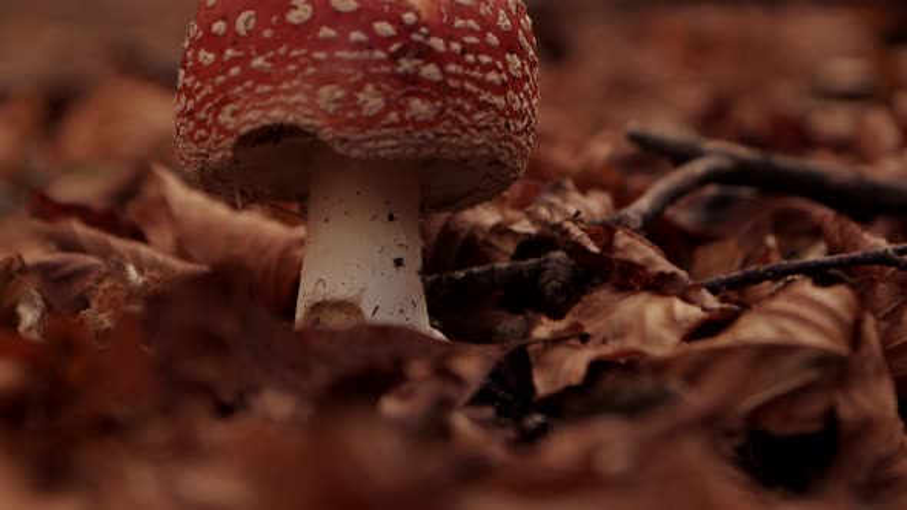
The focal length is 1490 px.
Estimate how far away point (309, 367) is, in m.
0.26
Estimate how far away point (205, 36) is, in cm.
29.6
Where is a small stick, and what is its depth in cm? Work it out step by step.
Pixel: (506, 275)
Endpoints: (425, 283), (584, 278)
Size in pixels = √((584 − 425)² + (283 − 278)²) = 159 px
Physical size ≈ 3.5 cm
Distance = focal length × physical size ÷ size in pixels = 1490 × 3.5 ÷ 159 = 32.8 cm
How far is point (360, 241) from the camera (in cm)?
31.3
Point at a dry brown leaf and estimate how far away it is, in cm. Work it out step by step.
Pixel: (220, 235)
Endpoints: (139, 195), (299, 274)
Size in pixels = √((299 − 139)² + (274 − 195)²) = 178 px
Physical size ≈ 4.6 cm
Distance = focal length × physical size ÷ size in pixels = 1490 × 4.6 ÷ 178 = 38.5 cm
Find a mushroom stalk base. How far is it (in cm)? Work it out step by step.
Pixel: (363, 248)
Endpoints: (360, 321), (366, 162)
Size in pixels = √((366 − 360)² + (321 − 162)²) = 159 px
Physical size ≈ 3.4 cm
Distance = focal length × physical size ÷ size in pixels = 1490 × 3.4 ÷ 159 = 31.9 cm
